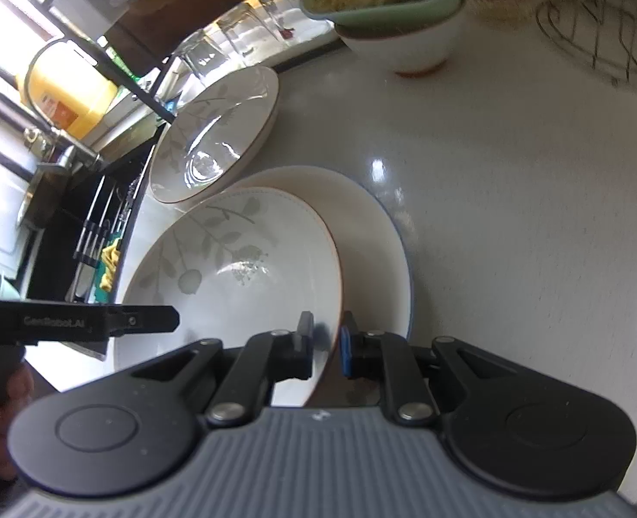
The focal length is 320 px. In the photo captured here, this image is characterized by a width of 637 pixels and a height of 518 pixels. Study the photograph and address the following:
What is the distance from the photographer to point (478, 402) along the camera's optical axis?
2.18 inches

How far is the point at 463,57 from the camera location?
0.230 metres

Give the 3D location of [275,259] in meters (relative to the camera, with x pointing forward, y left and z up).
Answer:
(0.188, 0.026, -0.001)

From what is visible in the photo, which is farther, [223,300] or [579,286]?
[223,300]

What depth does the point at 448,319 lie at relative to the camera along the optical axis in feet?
0.562

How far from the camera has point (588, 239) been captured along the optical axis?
14.2 cm

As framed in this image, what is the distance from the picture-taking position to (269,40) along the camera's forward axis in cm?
36.0

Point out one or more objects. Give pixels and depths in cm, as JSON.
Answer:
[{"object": "countertop", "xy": [513, 190], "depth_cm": 17.6}, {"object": "leaf-patterned plate", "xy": [240, 286], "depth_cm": 19.9}, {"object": "larger plain white plate", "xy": [374, 216], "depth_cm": 16.5}]

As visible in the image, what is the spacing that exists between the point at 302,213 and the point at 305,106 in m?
0.187

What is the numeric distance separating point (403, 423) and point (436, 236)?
15.7 centimetres

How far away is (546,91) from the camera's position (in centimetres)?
18.1

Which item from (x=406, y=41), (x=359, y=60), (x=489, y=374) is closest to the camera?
(x=489, y=374)

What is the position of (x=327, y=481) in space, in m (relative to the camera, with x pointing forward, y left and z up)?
(0.040, -0.001, -0.034)

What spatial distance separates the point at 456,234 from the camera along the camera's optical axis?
0.186m

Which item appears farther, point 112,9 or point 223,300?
point 112,9

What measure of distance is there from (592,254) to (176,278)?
0.898ft

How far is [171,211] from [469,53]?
0.364m

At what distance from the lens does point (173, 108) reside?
47.8cm
